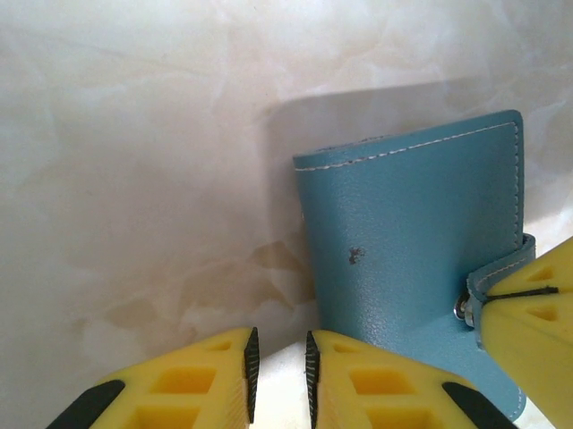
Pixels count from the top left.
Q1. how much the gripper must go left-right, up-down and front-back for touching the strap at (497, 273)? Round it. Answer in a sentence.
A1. Along the gripper's own axes, the strap at (497, 273) is offset from the fingertips by 6 centimeters right, 2 centimeters up and 1 centimeter forward.

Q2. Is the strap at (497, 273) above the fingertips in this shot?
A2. Yes.

